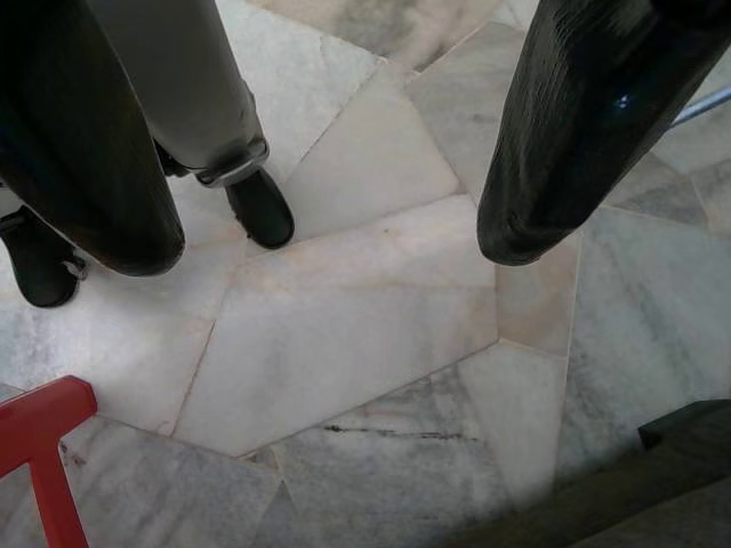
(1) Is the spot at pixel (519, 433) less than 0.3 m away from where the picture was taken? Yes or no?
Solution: No.
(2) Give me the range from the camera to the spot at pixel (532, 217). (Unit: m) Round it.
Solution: 0.07 m.
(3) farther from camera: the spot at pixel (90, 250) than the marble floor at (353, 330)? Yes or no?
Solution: No.
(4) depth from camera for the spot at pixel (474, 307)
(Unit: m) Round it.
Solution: 0.69 m.
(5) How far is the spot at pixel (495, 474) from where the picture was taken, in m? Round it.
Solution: 0.67 m.
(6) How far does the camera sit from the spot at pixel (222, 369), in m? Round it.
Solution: 0.64 m.
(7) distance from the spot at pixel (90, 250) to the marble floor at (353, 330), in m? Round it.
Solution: 0.59 m.
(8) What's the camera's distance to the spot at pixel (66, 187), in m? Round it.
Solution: 0.07 m.
